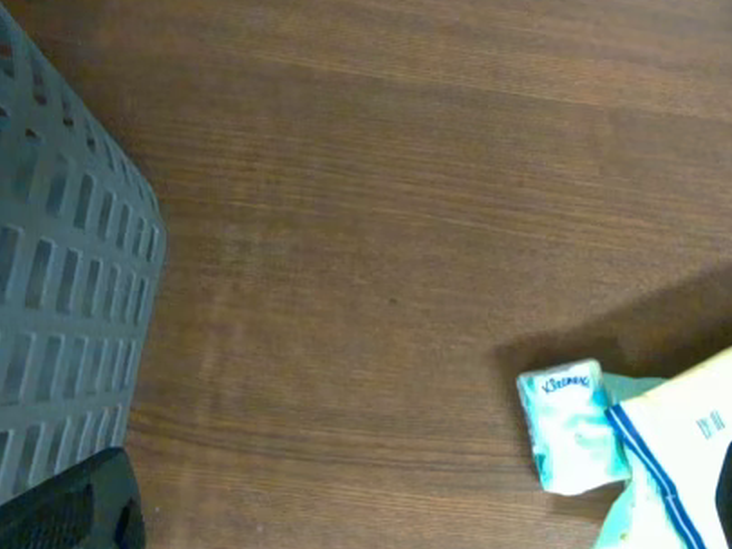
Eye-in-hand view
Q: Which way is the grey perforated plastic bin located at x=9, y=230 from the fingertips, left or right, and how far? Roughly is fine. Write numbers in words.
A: Fifteen centimetres to the left.
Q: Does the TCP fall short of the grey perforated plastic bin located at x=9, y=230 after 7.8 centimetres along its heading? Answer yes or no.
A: Yes.
